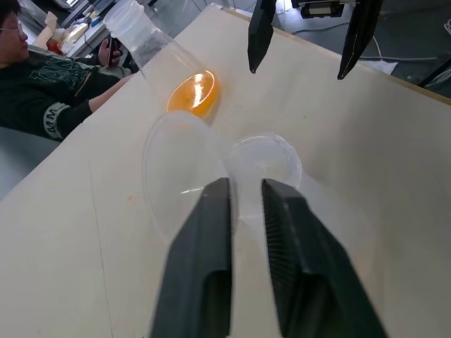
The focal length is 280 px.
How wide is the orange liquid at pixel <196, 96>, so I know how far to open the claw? 2.4 in.
